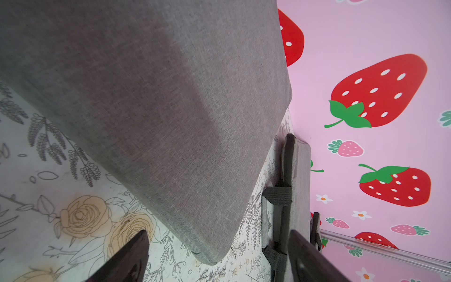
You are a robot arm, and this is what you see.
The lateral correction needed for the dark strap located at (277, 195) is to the right.
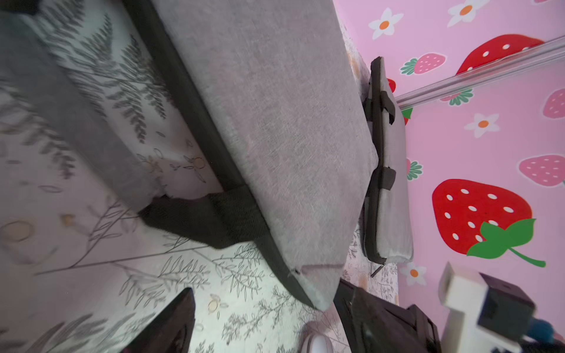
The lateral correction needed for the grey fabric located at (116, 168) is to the left.
